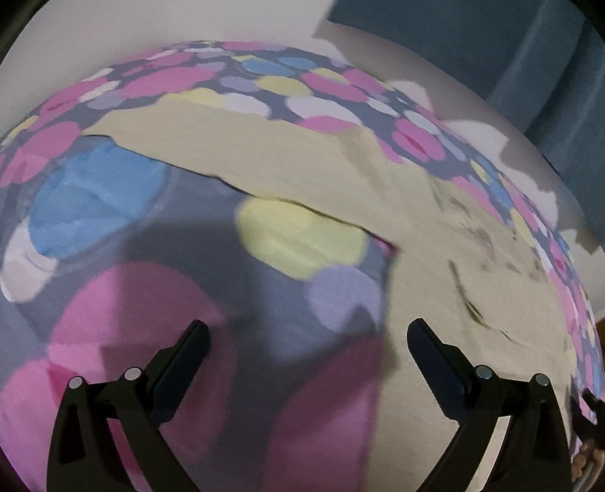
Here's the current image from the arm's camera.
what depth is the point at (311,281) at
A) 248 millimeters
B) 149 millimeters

B

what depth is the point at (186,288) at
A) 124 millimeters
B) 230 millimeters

A

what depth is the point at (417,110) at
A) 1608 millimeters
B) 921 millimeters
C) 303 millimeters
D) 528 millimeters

D

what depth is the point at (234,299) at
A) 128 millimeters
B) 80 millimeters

A

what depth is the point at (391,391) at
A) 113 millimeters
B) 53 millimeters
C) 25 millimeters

A

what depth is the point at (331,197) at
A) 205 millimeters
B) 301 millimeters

A

